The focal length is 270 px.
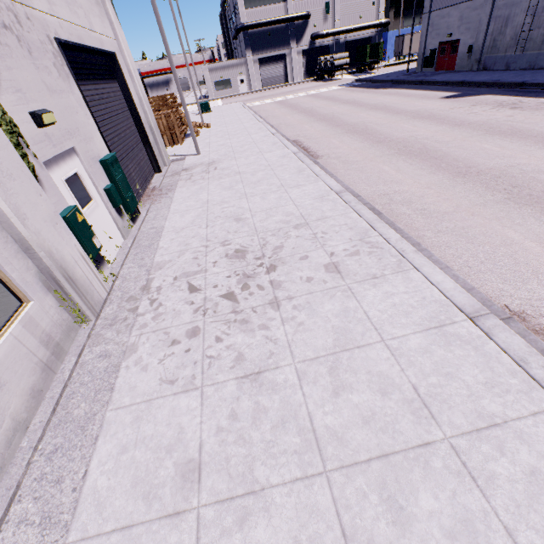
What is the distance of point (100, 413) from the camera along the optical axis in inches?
144

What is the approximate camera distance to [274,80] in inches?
1986

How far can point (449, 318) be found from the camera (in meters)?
3.83

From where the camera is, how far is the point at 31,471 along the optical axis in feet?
10.5

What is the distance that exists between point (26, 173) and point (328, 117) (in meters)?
18.6

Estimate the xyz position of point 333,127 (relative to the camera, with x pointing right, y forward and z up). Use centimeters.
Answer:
(363, 1603, 854)

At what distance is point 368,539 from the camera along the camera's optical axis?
2.23m

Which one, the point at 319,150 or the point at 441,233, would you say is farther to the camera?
the point at 319,150

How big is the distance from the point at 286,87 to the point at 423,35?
2406 cm

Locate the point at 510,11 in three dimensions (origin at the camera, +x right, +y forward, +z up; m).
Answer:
(18.00, 20.53, 19.67)

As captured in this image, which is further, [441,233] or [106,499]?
[441,233]

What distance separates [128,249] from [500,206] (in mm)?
9267

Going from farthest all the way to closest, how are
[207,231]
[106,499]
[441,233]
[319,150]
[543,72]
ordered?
[543,72]
[319,150]
[207,231]
[441,233]
[106,499]

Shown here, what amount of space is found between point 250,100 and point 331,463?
4327cm

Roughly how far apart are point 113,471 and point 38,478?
1.02 m

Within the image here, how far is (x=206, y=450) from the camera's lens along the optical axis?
9.69ft

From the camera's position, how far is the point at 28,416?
3604 mm

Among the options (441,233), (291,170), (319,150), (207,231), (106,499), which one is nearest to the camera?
(106,499)

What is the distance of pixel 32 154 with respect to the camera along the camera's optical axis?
4.81 meters

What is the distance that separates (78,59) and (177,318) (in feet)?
29.1

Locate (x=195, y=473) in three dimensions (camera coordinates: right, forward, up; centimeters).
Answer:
(-79, 280, -208)

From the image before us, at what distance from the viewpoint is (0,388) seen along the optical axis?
10.9 ft
